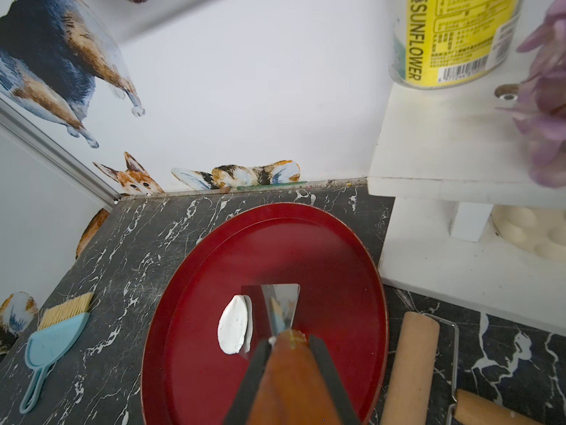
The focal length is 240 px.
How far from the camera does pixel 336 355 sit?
23.9 centimetres

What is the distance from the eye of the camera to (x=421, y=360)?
0.194 m

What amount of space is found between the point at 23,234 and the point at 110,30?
47.1cm

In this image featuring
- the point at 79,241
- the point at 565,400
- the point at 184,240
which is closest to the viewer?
the point at 565,400

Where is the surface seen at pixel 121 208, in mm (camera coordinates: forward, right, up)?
(602, -396, 9)

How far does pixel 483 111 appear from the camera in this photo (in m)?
0.147

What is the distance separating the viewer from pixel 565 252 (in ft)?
0.633

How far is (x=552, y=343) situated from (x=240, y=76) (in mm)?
416

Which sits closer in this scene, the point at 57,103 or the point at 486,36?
the point at 486,36

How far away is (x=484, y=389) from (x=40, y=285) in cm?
79.9

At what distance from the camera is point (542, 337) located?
0.631 ft

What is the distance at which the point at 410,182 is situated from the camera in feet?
0.460

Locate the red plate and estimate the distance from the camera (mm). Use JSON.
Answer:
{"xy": [201, 367], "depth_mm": 294}

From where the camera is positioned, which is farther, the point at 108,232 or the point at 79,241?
the point at 79,241

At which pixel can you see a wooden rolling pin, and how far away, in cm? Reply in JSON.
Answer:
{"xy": [410, 367], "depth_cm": 19.2}

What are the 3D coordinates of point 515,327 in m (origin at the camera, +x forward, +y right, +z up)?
(0.202, 0.208, -0.096)

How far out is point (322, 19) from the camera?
252 millimetres

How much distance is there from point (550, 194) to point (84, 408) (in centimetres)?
51.6

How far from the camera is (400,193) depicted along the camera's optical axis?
14.8 cm
